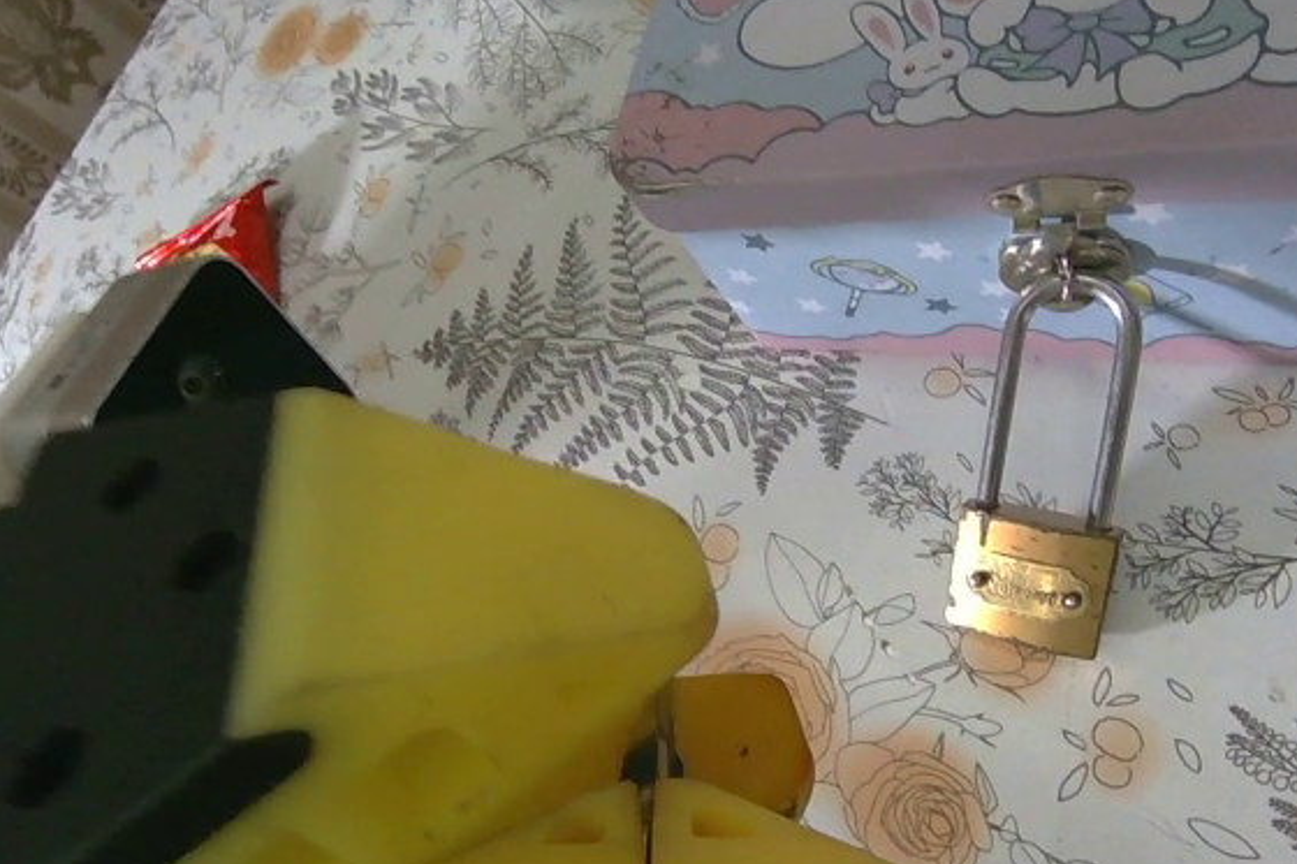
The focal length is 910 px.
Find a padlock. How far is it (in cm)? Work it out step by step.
Pixel: (1031, 568)
Edge pixels: (1016, 640), (1099, 276)
Span in the image = √((1099 - 1016)² + (640 - 276)²) = 373 px
True span ≈ 7.1 cm
Depth = focal length × true span / span in the image = 910 × 7.1 / 373 = 17.3 cm
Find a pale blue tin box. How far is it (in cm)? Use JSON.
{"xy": [837, 93], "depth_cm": 16.6}
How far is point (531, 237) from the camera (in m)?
0.30
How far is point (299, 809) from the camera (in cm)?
6.1
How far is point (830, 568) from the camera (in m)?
0.21
